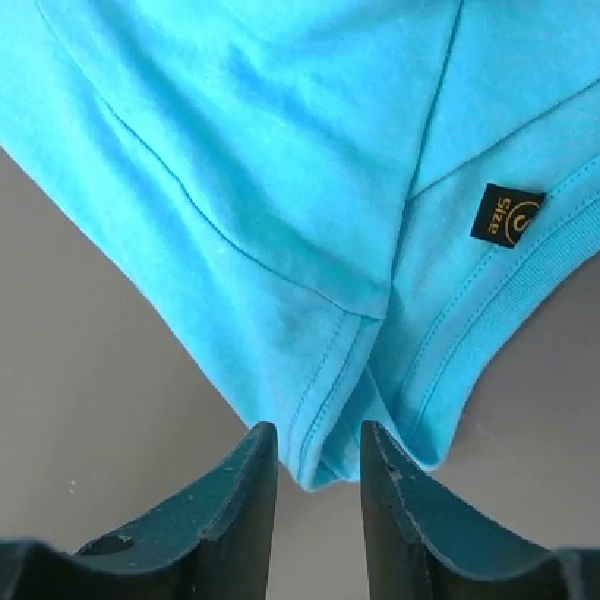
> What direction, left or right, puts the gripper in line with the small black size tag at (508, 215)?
Right.
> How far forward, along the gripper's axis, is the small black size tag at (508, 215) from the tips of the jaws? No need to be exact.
2 inches.
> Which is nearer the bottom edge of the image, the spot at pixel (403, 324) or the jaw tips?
The jaw tips.
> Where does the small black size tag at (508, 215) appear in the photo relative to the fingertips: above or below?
Above.
